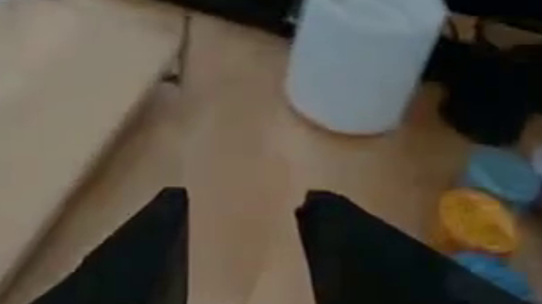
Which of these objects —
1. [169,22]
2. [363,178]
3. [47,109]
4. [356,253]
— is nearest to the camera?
[356,253]

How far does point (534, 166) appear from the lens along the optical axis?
0.527 metres

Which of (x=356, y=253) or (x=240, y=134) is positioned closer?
(x=356, y=253)

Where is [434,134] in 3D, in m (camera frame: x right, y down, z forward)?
(0.160, -0.019, 0.598)

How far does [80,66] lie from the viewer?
490 millimetres

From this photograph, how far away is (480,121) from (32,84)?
0.431 metres

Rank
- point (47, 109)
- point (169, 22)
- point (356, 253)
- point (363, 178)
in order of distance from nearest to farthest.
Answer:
point (356, 253)
point (47, 109)
point (363, 178)
point (169, 22)

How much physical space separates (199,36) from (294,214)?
0.265 m

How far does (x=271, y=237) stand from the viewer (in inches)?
17.99

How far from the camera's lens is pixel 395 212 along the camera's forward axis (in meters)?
0.506

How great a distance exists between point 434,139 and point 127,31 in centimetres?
31.9

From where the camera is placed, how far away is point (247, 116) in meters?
0.557

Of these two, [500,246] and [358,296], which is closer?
[358,296]

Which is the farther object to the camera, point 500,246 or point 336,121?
point 336,121

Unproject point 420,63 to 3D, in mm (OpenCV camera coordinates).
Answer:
(131, -80, 531)

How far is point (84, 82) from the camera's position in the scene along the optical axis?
1.557 ft

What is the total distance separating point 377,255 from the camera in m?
0.080

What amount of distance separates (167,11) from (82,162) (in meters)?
0.316

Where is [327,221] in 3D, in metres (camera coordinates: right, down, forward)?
(0.009, 0.011, 0.093)

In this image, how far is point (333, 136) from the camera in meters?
0.562

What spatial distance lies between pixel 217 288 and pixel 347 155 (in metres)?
0.194

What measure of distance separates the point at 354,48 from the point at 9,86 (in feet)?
0.967

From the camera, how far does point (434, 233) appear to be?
1.569ft
